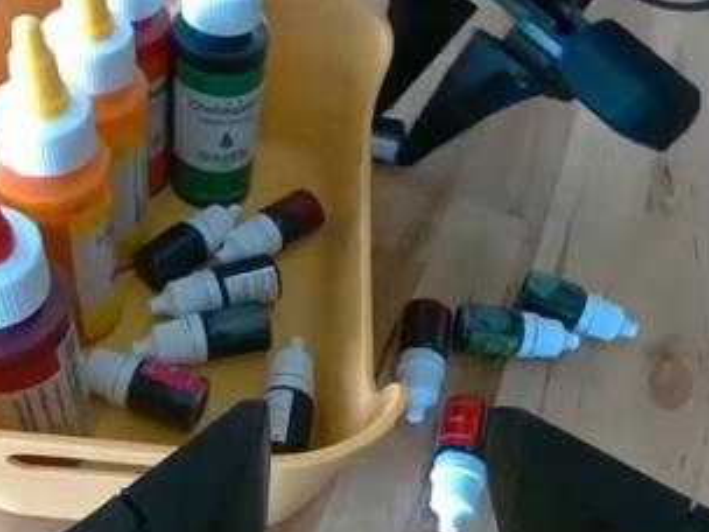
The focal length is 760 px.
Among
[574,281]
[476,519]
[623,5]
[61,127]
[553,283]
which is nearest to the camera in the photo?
[61,127]

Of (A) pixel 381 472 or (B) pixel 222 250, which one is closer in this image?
(A) pixel 381 472

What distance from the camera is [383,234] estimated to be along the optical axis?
0.335 m

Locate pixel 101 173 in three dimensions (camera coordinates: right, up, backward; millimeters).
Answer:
(-73, 26, -216)

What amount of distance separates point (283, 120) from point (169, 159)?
0.185ft

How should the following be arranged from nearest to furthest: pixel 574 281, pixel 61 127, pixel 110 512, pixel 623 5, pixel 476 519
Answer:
1. pixel 110 512
2. pixel 61 127
3. pixel 476 519
4. pixel 574 281
5. pixel 623 5

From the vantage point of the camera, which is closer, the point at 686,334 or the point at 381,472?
the point at 381,472

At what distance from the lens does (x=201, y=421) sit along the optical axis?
0.256 m

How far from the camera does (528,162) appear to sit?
386 mm

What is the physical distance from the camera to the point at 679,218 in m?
0.379

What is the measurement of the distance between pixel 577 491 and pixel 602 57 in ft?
0.754

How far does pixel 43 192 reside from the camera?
206 mm

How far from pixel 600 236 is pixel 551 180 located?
0.128 ft

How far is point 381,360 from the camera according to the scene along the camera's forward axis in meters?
0.291

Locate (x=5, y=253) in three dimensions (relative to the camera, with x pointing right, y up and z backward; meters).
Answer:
(-0.079, 0.003, -0.168)

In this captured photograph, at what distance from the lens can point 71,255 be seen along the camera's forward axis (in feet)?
0.739

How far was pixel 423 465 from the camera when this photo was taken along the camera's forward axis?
0.867ft

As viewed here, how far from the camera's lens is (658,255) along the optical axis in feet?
1.175

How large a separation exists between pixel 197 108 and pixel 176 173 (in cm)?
4.0

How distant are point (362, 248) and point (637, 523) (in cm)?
18.2

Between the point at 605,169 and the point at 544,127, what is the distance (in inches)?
1.54

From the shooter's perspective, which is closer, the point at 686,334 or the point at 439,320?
the point at 439,320

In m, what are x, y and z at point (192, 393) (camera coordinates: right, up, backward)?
(-0.053, -0.041, -0.242)
